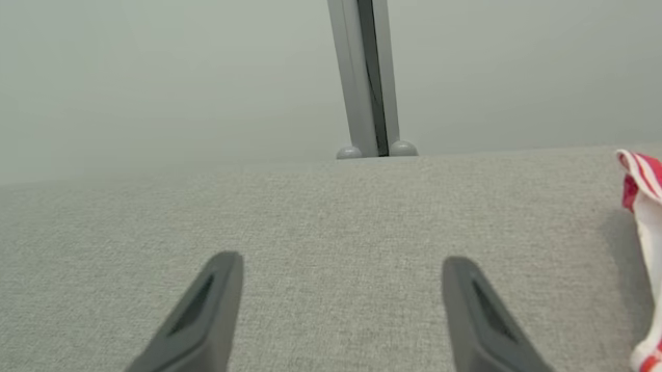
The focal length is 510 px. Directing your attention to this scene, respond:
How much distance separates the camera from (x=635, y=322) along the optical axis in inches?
8.46

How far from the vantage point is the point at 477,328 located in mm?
85

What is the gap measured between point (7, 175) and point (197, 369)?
0.971 metres

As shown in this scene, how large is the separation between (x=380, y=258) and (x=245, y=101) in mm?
506

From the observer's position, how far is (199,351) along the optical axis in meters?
0.082

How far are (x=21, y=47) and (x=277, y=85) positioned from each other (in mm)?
388

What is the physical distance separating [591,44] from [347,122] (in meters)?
0.319

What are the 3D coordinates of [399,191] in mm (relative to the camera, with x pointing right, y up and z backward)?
(49, -4, -367)

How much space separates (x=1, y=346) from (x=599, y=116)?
0.667 m

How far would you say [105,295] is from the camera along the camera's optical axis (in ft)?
0.996

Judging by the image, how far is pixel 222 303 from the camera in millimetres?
93

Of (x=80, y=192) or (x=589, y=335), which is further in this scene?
(x=80, y=192)

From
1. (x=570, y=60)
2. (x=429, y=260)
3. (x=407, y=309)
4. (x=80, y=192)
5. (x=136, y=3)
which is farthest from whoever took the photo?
(x=136, y=3)

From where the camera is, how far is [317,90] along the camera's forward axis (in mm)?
718

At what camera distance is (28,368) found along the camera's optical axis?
0.257 meters

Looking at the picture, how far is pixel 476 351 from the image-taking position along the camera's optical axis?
0.267 ft

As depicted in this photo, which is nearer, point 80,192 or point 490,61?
point 80,192

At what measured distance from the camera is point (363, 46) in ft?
2.270

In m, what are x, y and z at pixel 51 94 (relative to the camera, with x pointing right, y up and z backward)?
(-0.423, 0.139, -0.803)

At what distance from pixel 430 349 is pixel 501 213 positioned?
0.127 meters

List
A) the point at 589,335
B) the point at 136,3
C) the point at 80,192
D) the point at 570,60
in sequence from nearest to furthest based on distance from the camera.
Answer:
the point at 589,335
the point at 80,192
the point at 570,60
the point at 136,3

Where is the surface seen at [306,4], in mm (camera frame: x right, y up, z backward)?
(-30, 226, -669)

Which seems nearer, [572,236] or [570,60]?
[572,236]
